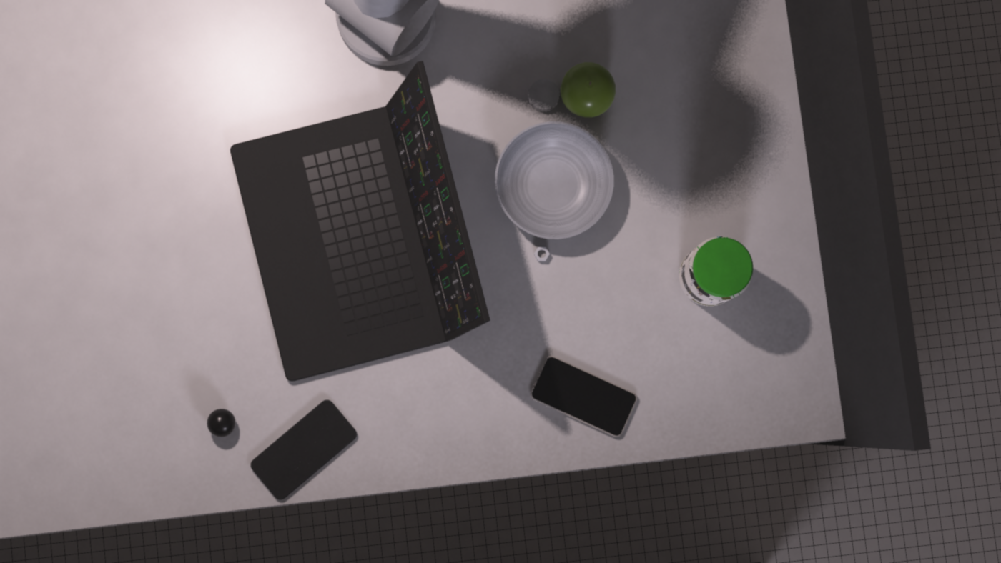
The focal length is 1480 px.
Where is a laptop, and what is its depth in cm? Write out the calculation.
Location: (360, 235)
Edge pixels: (328, 121), (389, 356)
Size in the image = sqrt((389 - 328)^2 + (356 - 121)^2) = 243 px
Actual size: about 34.9 cm
Distance from the camera = focal length * actual size / size in the image = 1480 * 34.9 / 243 = 212.6 cm
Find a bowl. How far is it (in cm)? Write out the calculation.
Location: (554, 180)
Edge pixels: (498, 198), (610, 161)
Size in the image = sqrt((610 - 498)^2 + (198 - 161)^2) = 118 px
Actual size: about 16.6 cm
Distance from the camera = focal length * actual size / size in the image = 1480 * 16.6 / 118 = 208.2 cm
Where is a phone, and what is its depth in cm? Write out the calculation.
Location: (303, 449)
Edge pixels: (264, 483), (343, 416)
Size in the image = sqrt((343 - 264)^2 + (483 - 416)^2) = 104 px
Actual size: about 14.4 cm
Distance from the camera = focal length * actual size / size in the image = 1480 * 14.4 / 104 = 204.9 cm
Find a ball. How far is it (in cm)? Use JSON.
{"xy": [221, 422], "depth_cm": 205.5}
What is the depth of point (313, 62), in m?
2.15
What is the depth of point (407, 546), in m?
3.00
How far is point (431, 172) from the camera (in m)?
1.98
